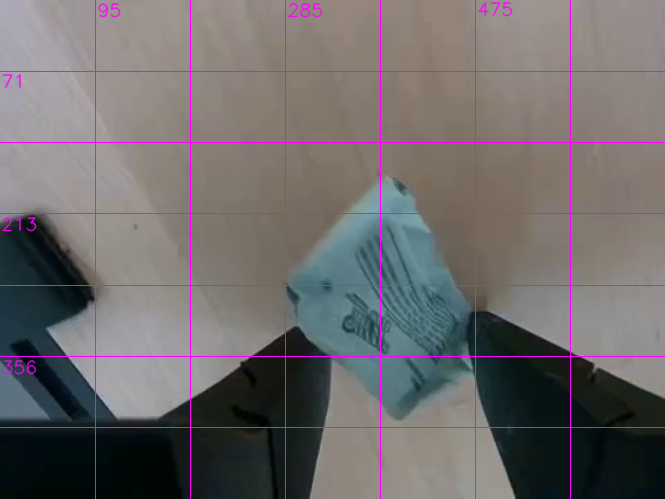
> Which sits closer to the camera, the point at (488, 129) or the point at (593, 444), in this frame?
Of the point at (593, 444) and the point at (488, 129), the one nearer the lens is the point at (593, 444).
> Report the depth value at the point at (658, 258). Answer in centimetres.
The estimated depth of the point at (658, 258) from the camera is 9.4 centimetres.
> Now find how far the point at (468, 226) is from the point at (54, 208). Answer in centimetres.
As the crow flies, the point at (54, 208) to the point at (468, 226) is 8.9 centimetres.
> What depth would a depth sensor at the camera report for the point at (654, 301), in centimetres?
The camera is separated from the point at (654, 301) by 9.9 centimetres.
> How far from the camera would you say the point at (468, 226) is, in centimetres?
Along the camera's viewing axis, the point at (468, 226) is 9.4 centimetres out.
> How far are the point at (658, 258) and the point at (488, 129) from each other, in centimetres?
The segment joining the point at (658, 258) and the point at (488, 129) has a length of 5.0 centimetres.
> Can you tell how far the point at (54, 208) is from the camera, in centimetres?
The distance from the camera to the point at (54, 208) is 9.9 centimetres.
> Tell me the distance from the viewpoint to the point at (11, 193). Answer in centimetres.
In camera coordinates, the point at (11, 193) has a depth of 9.8 centimetres.
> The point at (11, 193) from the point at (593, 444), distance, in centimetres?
From the point at (11, 193) to the point at (593, 444) it is 11.7 centimetres.
